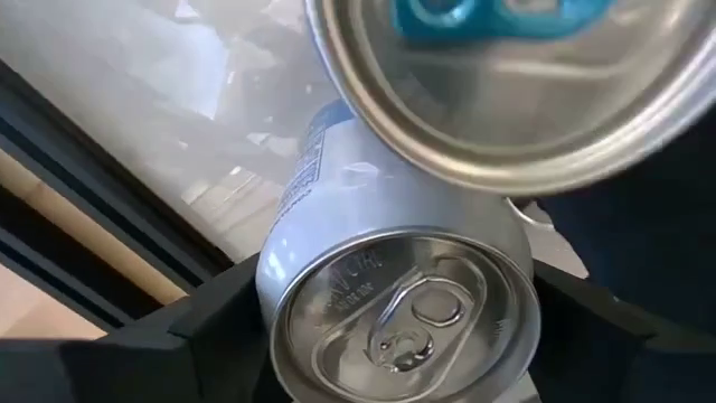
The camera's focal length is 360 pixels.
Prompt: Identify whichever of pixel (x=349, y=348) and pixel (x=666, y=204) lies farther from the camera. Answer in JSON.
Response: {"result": "pixel (x=666, y=204)"}

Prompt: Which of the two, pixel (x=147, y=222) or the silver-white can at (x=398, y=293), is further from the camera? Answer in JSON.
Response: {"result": "pixel (x=147, y=222)"}

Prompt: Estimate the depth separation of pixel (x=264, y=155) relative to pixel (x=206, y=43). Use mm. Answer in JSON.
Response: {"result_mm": 25}

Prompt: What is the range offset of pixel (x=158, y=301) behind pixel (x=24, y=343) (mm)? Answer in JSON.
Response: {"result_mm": 177}

